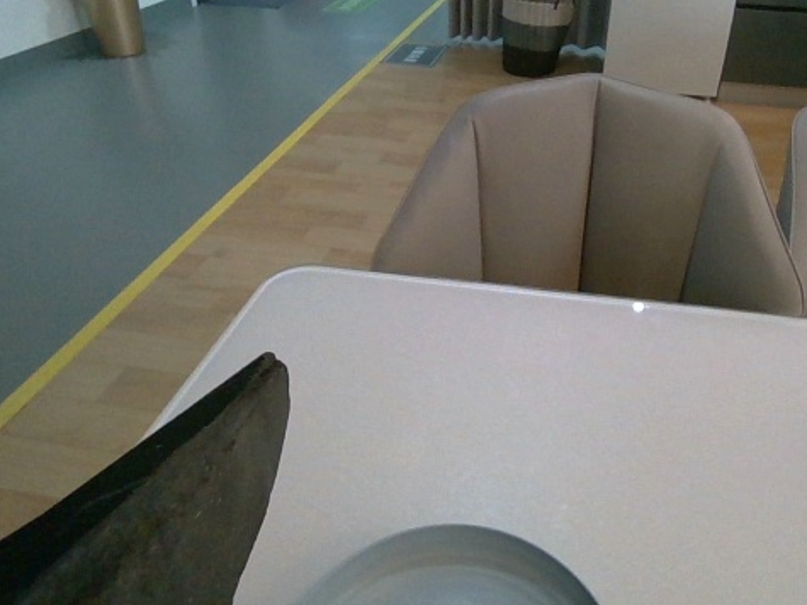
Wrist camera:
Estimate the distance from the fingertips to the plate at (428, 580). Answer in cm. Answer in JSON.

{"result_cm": 38.6}

